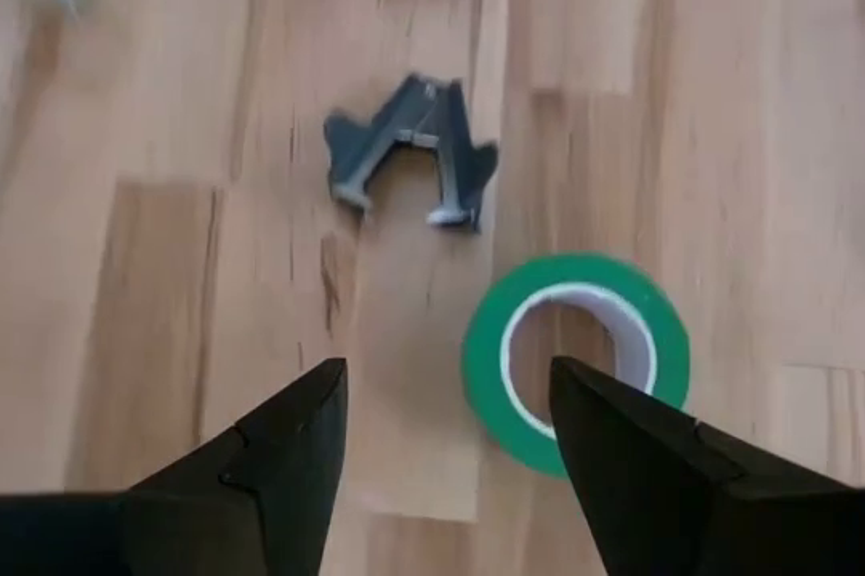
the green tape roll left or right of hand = right
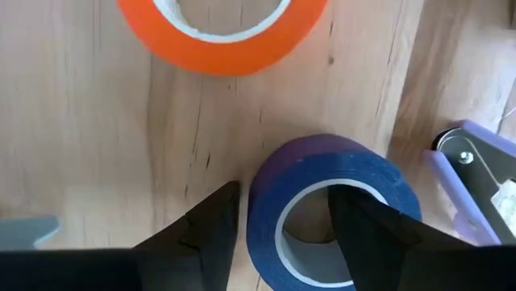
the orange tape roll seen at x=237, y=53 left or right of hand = left
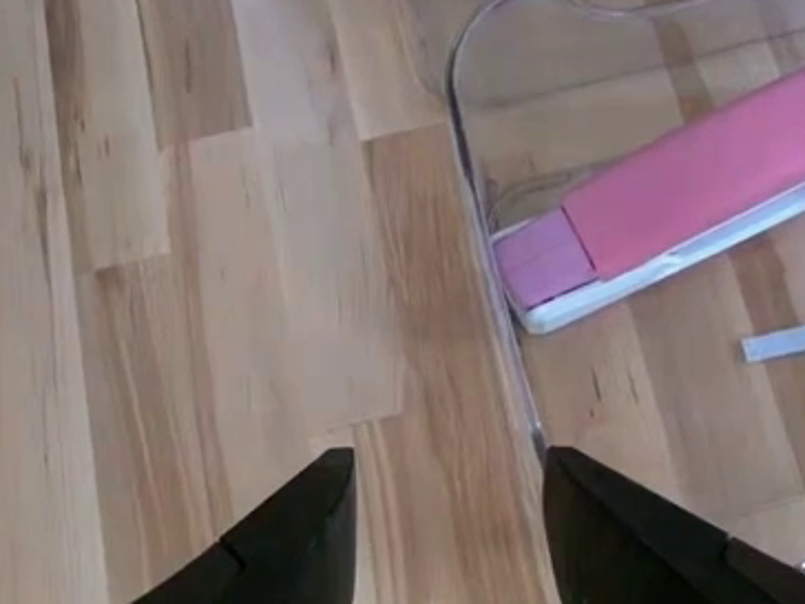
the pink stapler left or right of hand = right
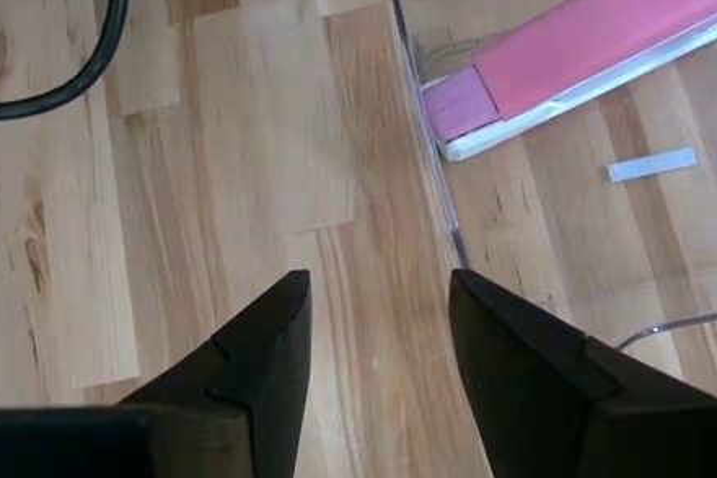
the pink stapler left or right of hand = right
